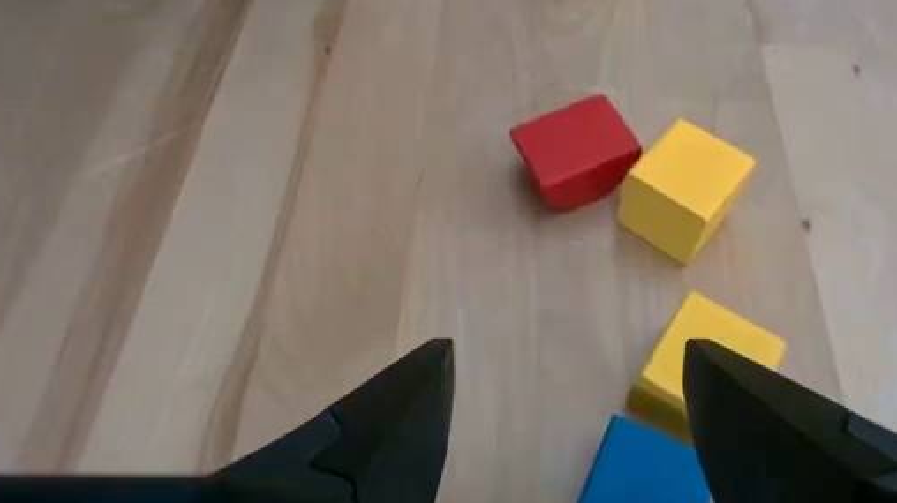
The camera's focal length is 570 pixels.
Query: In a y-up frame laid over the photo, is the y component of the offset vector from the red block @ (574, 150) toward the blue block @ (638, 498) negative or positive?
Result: negative
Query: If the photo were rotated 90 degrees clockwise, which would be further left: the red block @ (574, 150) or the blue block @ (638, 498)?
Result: the blue block
